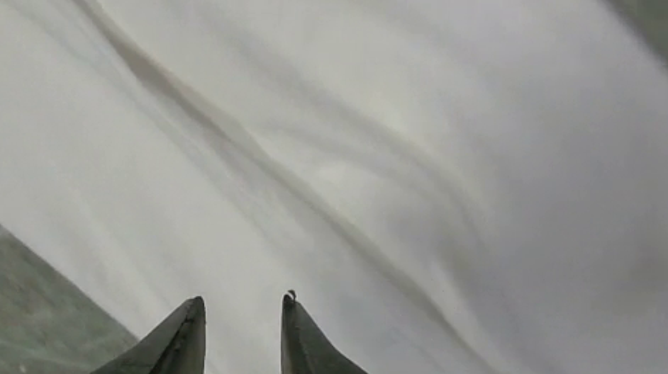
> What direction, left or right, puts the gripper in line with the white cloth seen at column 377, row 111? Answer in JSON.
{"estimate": "right"}
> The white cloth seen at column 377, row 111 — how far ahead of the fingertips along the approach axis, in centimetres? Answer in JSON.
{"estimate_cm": 9.0}
